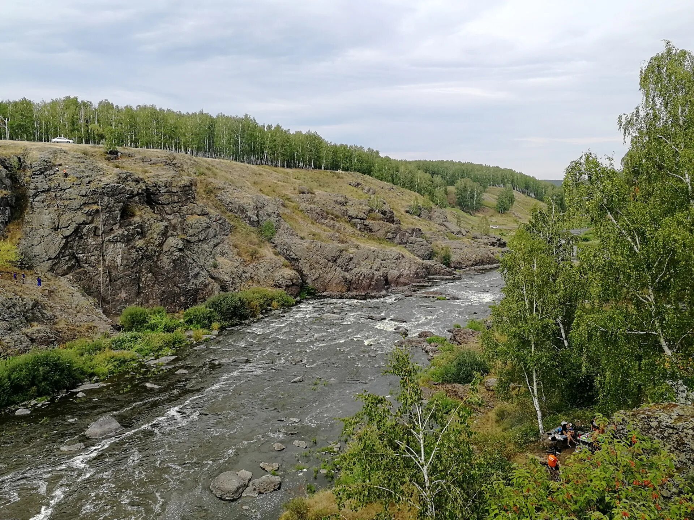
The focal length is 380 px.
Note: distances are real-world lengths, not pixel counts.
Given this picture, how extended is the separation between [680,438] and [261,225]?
214ft

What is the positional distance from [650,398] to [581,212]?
8.02 meters

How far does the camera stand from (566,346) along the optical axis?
22.0m

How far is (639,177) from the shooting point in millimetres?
19234

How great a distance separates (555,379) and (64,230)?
51087 millimetres

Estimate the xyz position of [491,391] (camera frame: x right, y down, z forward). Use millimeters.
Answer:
(10633, 9700, 28297)

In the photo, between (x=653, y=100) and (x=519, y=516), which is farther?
(x=653, y=100)

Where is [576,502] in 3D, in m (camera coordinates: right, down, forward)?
(4.60, 4.86, 7.69)

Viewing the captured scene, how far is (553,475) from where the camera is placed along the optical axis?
50.2 feet

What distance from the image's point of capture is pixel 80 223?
149 feet

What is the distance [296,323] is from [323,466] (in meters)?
27.8

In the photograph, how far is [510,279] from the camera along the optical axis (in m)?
22.4

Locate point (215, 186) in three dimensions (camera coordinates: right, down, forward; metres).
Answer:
(-24.91, -14.05, 72.88)

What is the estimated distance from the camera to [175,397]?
2836 centimetres

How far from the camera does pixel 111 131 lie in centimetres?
6900

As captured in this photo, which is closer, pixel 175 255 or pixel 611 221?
pixel 611 221

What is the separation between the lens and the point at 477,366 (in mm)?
30719

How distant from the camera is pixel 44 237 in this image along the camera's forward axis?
4334 centimetres

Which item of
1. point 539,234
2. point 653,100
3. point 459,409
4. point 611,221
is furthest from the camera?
point 539,234

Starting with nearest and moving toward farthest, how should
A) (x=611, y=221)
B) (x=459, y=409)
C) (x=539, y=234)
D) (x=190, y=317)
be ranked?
(x=459, y=409) → (x=611, y=221) → (x=539, y=234) → (x=190, y=317)

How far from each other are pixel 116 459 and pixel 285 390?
1191cm

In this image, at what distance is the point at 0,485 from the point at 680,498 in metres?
26.2
